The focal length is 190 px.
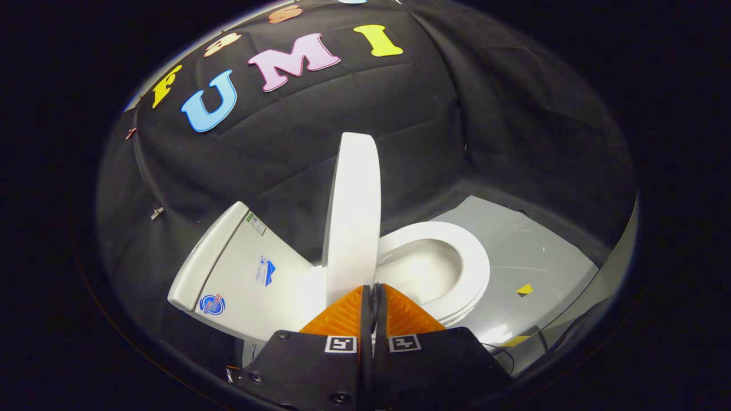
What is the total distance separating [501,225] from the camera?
0.673 meters

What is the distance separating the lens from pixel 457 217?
826mm

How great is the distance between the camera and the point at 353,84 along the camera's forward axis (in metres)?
0.552

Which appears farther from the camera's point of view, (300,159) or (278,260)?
(300,159)

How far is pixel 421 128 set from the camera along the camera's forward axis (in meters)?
0.723

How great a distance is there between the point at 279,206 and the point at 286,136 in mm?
363

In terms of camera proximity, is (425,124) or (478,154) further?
(478,154)

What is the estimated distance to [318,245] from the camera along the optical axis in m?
0.968

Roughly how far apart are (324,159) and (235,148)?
39.8 centimetres

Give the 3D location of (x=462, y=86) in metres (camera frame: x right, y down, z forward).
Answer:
(0.422, -0.667, 0.579)

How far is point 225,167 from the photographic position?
60.5cm

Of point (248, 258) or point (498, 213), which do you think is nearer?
point (248, 258)

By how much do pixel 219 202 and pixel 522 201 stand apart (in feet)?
4.887

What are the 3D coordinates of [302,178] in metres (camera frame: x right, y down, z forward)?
(-0.284, -0.169, 0.736)

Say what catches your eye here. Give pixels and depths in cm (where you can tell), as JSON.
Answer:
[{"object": "grey floor", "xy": [531, 250]}, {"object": "yellow marker", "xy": [525, 289]}, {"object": "cistern", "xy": [240, 268], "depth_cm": 28.3}, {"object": "black cloth wall", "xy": [319, 125], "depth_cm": 62.6}, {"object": "toilet lid", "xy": [354, 217]}, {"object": "seat ring", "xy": [457, 257]}]

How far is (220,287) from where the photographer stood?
21.3 centimetres

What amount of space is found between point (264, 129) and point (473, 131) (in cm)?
93.2

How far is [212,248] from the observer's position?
0.237m
